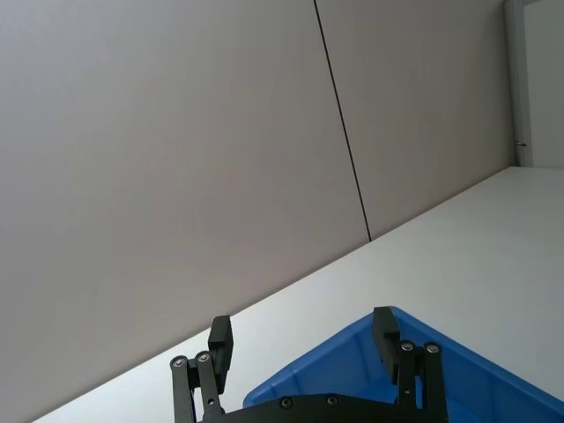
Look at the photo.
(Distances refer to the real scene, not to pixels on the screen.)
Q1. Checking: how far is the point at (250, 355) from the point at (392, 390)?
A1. 182 mm

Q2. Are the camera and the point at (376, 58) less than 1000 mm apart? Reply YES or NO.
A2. YES

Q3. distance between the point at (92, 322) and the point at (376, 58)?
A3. 583 mm

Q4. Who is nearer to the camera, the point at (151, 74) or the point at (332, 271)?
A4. The point at (151, 74)

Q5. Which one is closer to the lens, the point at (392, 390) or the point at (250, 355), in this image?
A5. The point at (392, 390)

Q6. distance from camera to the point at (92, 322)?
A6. 437 mm

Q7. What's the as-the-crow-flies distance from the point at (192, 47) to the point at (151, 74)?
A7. 66 mm

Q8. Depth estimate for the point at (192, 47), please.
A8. 451 mm

